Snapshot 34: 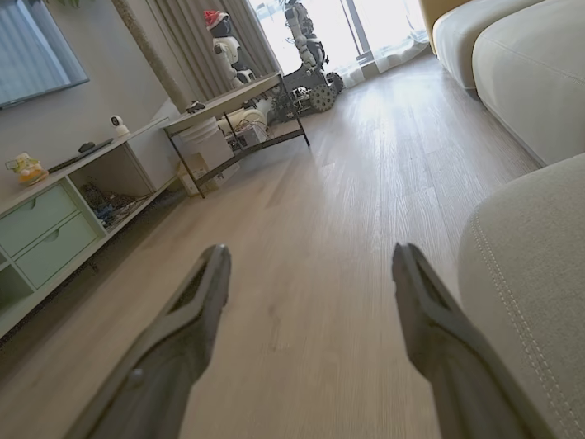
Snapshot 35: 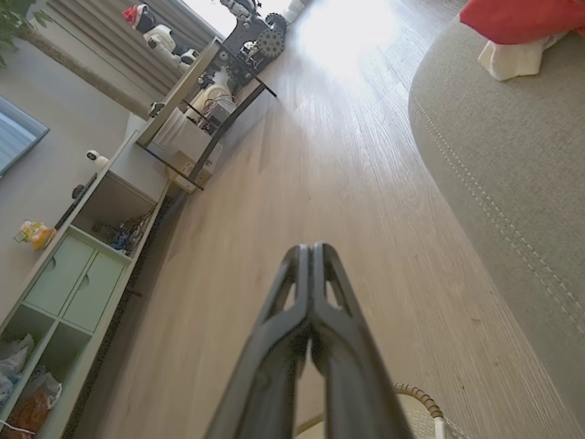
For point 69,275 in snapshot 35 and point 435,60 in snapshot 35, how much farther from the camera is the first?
~136 cm
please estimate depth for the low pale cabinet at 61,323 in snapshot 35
~164 cm
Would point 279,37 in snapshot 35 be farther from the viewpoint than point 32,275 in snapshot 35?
yes
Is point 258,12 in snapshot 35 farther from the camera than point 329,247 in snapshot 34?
yes
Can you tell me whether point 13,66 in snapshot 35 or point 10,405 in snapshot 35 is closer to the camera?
point 10,405 in snapshot 35
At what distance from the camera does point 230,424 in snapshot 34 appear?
~83 cm
